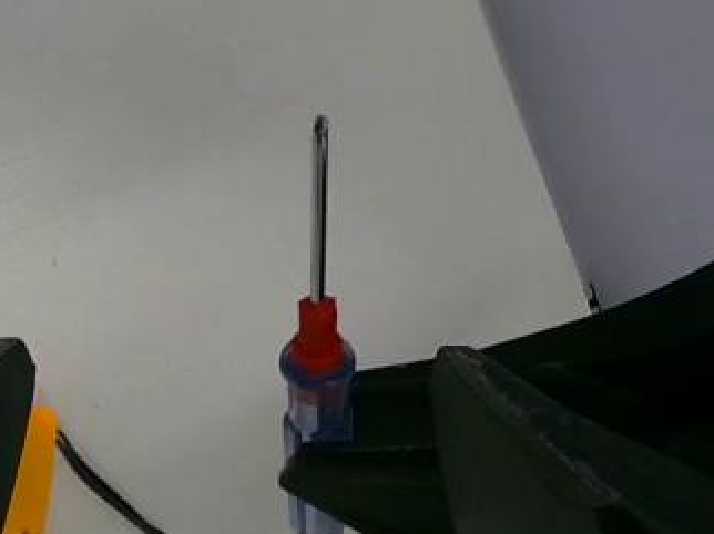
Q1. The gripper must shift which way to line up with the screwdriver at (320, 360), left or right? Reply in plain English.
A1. Should be right.

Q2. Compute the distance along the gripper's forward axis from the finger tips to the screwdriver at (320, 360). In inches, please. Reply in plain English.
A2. Approx. 0.5 inches.

